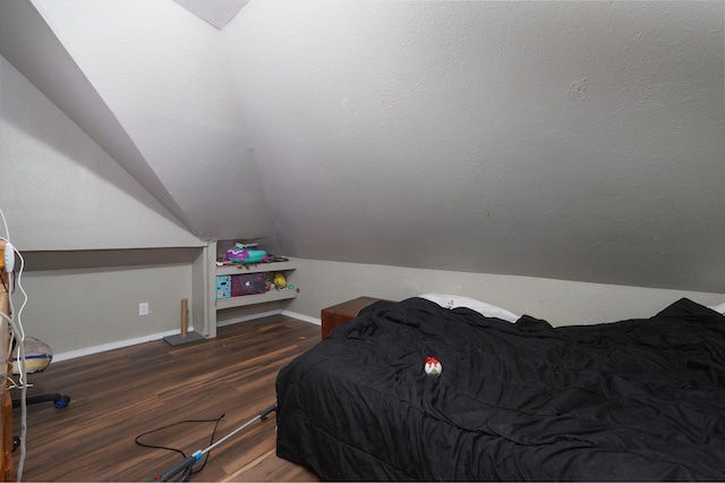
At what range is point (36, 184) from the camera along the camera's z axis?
2080 mm

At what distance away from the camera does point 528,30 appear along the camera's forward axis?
3.69 ft

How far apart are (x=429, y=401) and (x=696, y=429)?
812mm

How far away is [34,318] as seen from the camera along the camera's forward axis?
91.1 inches

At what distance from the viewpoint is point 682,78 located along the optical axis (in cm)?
107

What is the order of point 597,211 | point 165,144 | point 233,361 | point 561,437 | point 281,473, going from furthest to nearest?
point 233,361, point 165,144, point 597,211, point 281,473, point 561,437

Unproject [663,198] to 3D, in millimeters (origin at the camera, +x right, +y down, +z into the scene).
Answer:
(1368, -193, 1438)

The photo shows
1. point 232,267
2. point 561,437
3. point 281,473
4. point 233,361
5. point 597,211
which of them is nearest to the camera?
point 561,437

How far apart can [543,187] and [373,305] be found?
4.03ft

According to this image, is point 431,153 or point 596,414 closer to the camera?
point 596,414

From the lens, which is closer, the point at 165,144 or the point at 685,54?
the point at 685,54

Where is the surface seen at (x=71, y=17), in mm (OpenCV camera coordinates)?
(-1307, -1006, 1421)

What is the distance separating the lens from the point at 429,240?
242 centimetres

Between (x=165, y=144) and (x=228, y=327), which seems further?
(x=228, y=327)

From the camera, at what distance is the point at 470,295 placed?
8.37 ft

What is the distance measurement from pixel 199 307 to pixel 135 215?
1011 millimetres

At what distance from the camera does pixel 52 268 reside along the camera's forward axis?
7.82ft

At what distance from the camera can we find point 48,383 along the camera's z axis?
208cm

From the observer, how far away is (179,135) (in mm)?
2047

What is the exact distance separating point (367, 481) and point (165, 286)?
2670mm

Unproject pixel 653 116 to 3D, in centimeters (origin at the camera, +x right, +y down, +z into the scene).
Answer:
(109, -47, 118)

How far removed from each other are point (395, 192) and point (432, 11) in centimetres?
105

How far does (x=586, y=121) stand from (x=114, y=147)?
2796 mm
